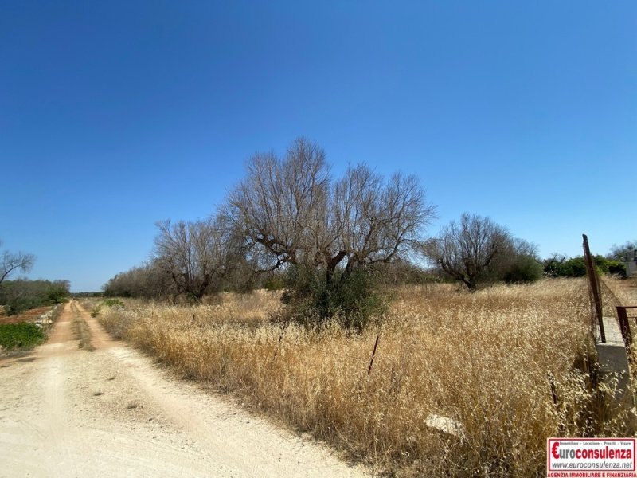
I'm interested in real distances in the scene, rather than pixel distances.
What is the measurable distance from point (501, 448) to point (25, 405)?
8.03m

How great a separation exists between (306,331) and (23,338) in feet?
44.9

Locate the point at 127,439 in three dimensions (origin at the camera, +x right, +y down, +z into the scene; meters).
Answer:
(-2.60, 2.72, 4.37)

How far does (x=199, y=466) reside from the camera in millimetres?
3578

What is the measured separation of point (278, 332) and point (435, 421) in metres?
5.06

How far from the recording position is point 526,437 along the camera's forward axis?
3.06 metres

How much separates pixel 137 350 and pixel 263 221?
735 cm

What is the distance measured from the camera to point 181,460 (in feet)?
12.3

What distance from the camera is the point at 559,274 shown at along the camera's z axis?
37219mm

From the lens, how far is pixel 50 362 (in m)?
10.4

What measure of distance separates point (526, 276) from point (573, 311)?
88.1 feet

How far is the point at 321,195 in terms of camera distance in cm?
1575

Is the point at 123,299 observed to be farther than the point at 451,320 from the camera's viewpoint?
Yes

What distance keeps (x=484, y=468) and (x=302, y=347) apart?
15.3 feet

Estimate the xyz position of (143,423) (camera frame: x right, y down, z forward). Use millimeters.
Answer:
(-2682, 2829, 4938)

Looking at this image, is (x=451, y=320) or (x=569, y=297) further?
(x=569, y=297)

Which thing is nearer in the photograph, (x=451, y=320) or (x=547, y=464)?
(x=547, y=464)

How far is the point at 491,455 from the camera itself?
3.10m

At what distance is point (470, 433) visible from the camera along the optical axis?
10.8 feet

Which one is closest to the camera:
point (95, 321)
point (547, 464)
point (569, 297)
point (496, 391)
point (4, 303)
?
point (547, 464)

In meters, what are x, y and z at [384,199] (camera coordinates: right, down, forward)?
(3.25, -1.93, 15.74)

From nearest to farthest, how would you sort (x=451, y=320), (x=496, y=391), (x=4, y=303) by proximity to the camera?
(x=496, y=391) → (x=451, y=320) → (x=4, y=303)

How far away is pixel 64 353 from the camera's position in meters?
12.0
